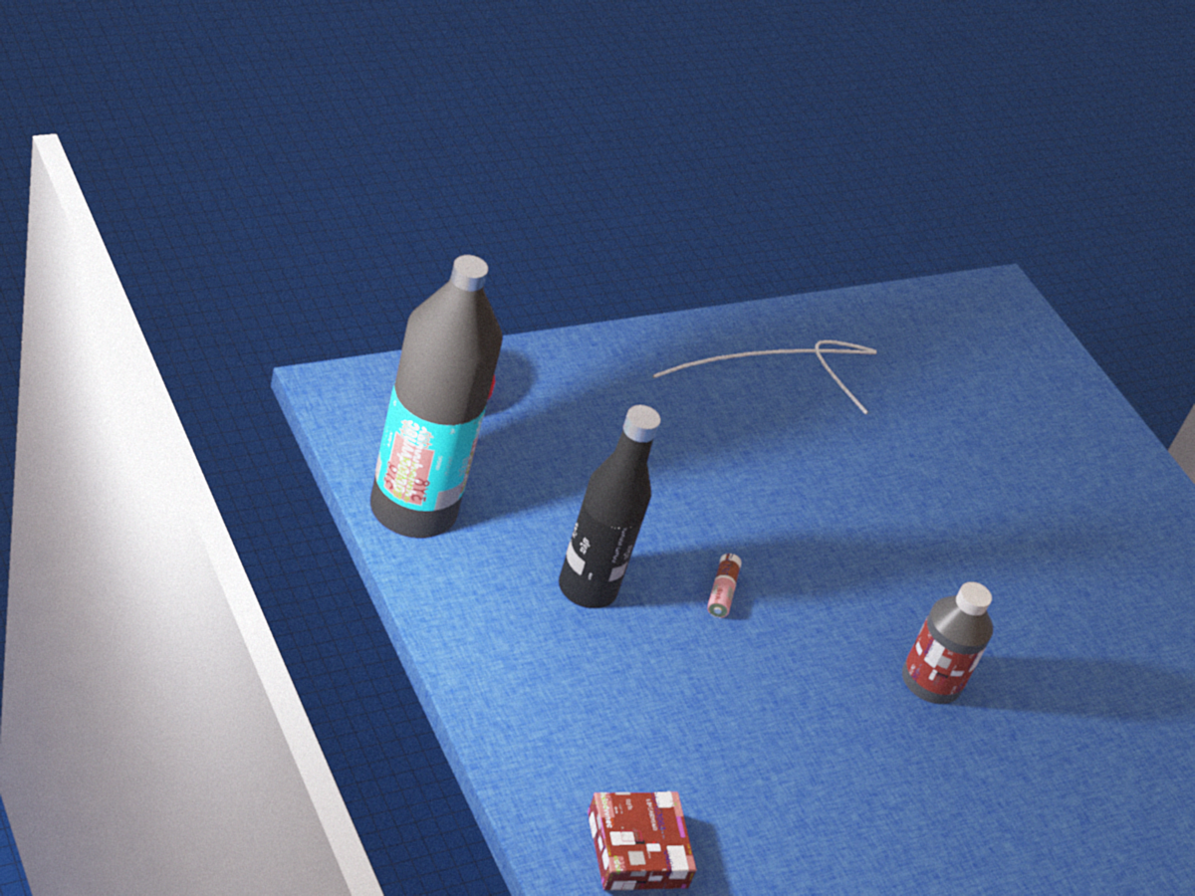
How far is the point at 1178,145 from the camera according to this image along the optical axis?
13.631ft

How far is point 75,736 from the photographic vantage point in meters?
2.135

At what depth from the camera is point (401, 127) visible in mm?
3649

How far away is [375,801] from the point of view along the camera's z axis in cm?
266.8

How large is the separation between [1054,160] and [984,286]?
1.504m

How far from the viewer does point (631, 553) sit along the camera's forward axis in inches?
81.38

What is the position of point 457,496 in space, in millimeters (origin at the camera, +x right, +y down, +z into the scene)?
(-135, 47, 2096)

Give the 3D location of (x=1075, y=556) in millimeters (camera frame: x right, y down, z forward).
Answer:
(506, 114, 2303)

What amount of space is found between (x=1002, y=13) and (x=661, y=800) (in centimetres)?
282.1

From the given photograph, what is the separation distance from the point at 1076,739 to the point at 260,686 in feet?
2.996

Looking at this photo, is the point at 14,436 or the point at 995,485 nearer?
the point at 995,485

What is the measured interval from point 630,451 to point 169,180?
166.3cm

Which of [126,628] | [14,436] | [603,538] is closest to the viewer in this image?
[126,628]

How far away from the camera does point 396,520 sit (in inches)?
82.55

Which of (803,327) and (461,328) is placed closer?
(461,328)

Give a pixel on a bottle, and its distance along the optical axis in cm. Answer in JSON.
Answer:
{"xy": [437, 406], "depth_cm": 198.8}

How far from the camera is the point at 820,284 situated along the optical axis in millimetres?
3600

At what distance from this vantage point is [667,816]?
1.902m
